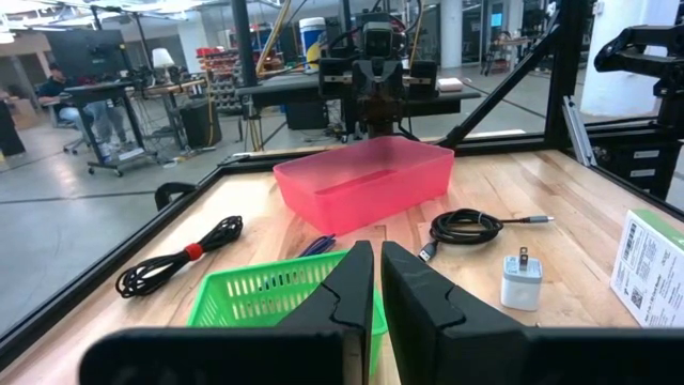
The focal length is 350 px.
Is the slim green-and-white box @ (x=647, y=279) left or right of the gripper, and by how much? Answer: 23.8 centimetres right
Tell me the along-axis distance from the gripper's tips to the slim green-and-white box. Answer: ~14.5 centimetres
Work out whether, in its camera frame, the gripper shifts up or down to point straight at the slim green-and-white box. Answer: Down
